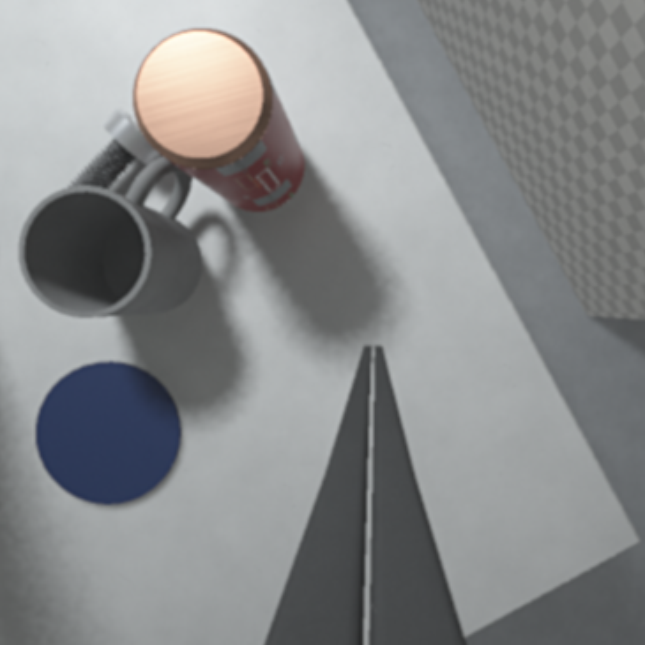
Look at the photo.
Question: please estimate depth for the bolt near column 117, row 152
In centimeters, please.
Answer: That's 33.6 cm.

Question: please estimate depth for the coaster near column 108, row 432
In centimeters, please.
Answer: That's 36.7 cm.

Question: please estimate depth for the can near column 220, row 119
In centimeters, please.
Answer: That's 23.0 cm.

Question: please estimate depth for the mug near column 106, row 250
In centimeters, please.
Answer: That's 36.1 cm.

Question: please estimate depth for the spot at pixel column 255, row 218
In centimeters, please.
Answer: That's 35.3 cm.

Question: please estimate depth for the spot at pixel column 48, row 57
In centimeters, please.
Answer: That's 36.3 cm.

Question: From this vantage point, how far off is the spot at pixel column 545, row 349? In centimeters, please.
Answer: Estimated at 103.1 cm.

